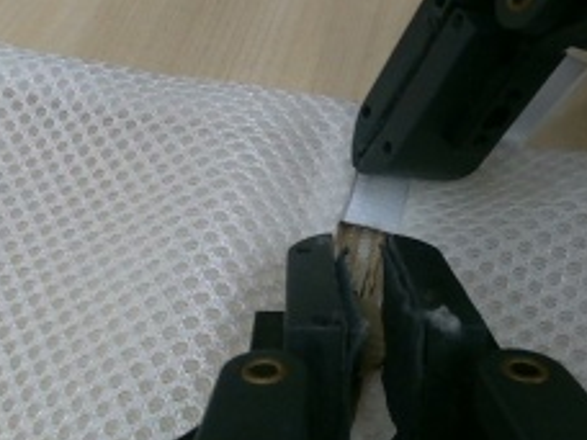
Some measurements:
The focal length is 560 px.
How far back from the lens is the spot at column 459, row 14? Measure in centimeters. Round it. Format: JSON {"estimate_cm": 10}
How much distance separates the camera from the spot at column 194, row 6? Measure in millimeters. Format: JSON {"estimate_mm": 162}
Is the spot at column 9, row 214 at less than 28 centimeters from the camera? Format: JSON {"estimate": true}
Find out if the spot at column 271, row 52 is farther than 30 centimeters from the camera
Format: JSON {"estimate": false}
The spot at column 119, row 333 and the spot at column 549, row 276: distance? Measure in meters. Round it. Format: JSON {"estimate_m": 0.09}
